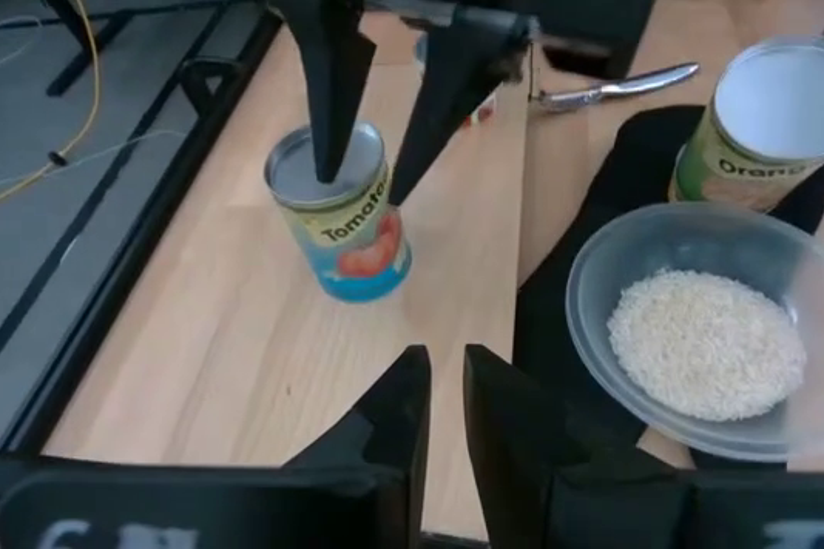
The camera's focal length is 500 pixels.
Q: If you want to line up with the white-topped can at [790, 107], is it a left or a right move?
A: right
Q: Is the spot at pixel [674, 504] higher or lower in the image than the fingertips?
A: lower
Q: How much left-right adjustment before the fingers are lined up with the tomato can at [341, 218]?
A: left 3.9 cm
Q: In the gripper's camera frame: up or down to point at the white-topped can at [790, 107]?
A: up
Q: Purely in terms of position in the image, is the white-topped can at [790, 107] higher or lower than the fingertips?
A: higher
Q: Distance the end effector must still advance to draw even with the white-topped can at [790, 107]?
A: roughly 16.8 cm
